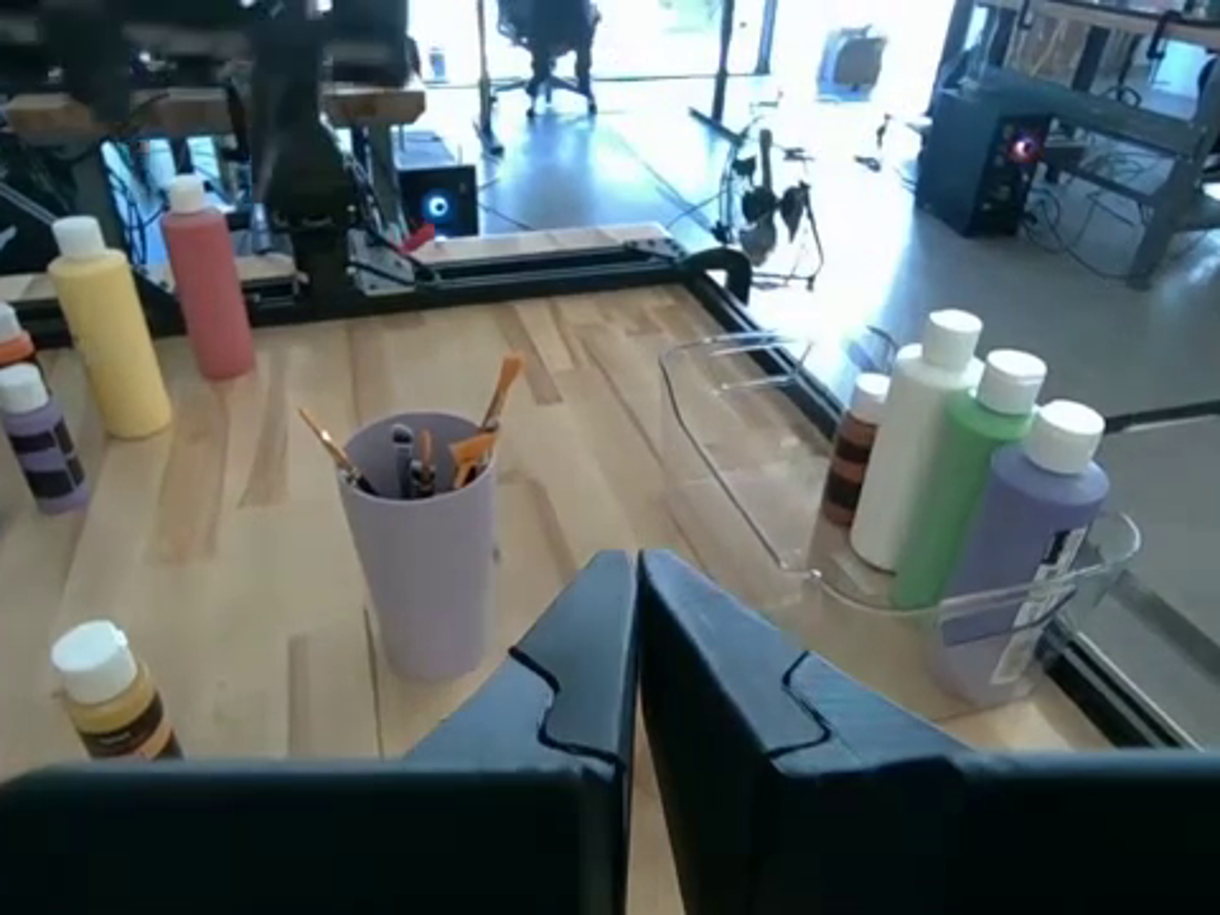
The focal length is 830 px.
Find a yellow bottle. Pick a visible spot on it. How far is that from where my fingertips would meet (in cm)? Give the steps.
Where the fingertips would meet: at (652, 591), depth ~ 10.9 cm
Yellow bottle: at (87, 270), depth ~ 55.3 cm
Ahead = object depth - fingertip depth = 55.3 - 10.9 = 44.4 cm
Right of the fingertips ~ -33.9 cm
Down from the fingertips ~ -14.1 cm
Total distance = sqrt(ahead**2 + right**2 + down**2) = sqrt(44.4**2 + (-33.9)**2 + (-14.1)**2) = 57.6 cm
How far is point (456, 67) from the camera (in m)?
4.255
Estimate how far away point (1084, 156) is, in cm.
313.7
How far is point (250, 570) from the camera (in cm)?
51.1
